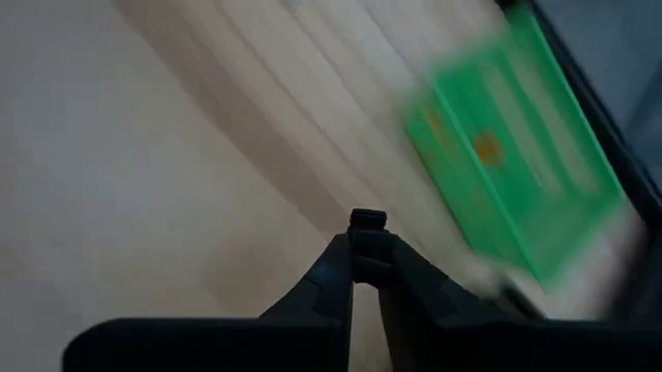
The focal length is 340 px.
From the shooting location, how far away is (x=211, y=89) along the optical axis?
200mm

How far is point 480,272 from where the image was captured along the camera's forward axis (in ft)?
0.825

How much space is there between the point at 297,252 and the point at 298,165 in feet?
0.177

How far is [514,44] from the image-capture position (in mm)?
235

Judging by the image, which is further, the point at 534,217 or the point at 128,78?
the point at 534,217

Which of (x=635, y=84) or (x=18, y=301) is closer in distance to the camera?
(x=18, y=301)

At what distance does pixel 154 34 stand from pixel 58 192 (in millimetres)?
101

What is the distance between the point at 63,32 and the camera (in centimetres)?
17.6

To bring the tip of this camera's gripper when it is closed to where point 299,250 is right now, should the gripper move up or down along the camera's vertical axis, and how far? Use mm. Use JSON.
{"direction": "down", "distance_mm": 20}

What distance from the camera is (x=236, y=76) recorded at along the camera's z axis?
0.207m

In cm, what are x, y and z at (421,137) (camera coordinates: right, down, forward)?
(6.0, -3.4, 23.3)

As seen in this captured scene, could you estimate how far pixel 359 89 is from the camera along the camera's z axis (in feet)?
0.780

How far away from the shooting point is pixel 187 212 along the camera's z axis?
185 millimetres

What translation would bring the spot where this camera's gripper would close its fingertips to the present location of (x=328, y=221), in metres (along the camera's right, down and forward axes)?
(-0.015, 0.003, 0.105)

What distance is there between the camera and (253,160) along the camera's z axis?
20.3cm

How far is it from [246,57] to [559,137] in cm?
23.3

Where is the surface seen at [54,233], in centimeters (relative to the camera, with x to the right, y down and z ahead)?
(-13.6, 2.2, 16.1)

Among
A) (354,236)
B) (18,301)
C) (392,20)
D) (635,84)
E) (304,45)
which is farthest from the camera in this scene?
(635,84)

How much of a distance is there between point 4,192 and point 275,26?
17.2 cm

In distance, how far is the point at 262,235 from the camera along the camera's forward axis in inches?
7.78

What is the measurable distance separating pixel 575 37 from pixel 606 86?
5.6 cm

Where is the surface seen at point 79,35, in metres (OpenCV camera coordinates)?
(-0.137, -0.082, 0.178)

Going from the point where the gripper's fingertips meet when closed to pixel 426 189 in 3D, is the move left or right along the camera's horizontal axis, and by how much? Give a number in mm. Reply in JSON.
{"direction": "right", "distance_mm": 56}

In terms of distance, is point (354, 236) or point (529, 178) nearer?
point (354, 236)

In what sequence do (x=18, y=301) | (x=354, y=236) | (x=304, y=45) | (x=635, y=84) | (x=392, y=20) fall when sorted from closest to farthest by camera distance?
(x=354, y=236) < (x=18, y=301) < (x=304, y=45) < (x=392, y=20) < (x=635, y=84)

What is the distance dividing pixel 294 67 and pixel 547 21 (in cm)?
24.5

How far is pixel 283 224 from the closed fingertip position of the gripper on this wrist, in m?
0.103
